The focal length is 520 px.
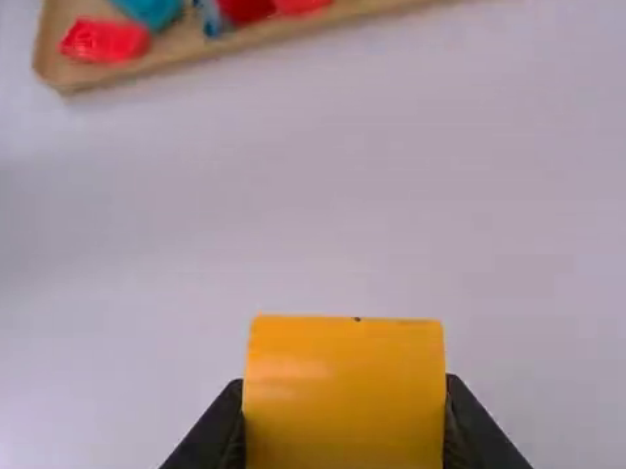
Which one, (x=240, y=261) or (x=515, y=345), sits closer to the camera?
(x=515, y=345)

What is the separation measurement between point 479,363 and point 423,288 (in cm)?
4.4

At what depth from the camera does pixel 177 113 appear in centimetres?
34.5

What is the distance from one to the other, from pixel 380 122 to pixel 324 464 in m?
0.245

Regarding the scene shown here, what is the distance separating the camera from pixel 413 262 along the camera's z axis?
0.858 ft

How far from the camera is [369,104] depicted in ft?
1.015

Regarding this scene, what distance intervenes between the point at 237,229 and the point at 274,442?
0.717 ft

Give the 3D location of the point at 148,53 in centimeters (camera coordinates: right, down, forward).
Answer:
(-11.7, -12.9, 36.9)

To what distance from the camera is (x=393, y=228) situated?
0.272m

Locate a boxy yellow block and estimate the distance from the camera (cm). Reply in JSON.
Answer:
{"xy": [346, 402], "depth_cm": 8.2}

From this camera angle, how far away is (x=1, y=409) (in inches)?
11.33

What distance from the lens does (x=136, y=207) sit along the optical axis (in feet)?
1.055

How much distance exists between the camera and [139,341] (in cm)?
28.3

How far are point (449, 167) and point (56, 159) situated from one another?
26.0 cm

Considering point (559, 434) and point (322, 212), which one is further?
point (322, 212)

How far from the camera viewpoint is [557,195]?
256 millimetres

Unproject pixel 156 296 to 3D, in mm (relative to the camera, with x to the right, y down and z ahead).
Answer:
(-86, 34, 292)

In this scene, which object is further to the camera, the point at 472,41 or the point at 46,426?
the point at 472,41
